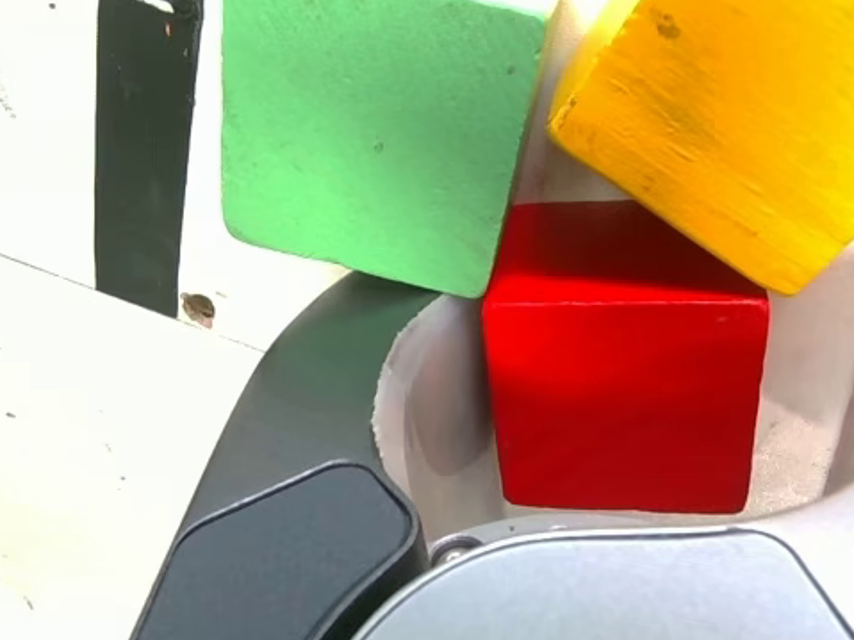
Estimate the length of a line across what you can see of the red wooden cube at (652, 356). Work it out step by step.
True size ≈ 3.9 cm
Edges: (486, 351), (764, 361)
Size in pixels = √((764 - 486)² + (361 - 351)²) = 278 px
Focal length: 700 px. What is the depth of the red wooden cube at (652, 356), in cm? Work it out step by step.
Distance = focal length × true size / size in pixels = 700 × 3.9 / 278 = 9.8 cm
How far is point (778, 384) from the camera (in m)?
0.146
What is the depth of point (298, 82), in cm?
8.8
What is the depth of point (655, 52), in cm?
7.8
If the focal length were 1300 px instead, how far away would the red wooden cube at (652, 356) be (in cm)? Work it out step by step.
Distance = focal length × true size / size in pixels = 1300 × 3.9 / 278 = 18.2 cm
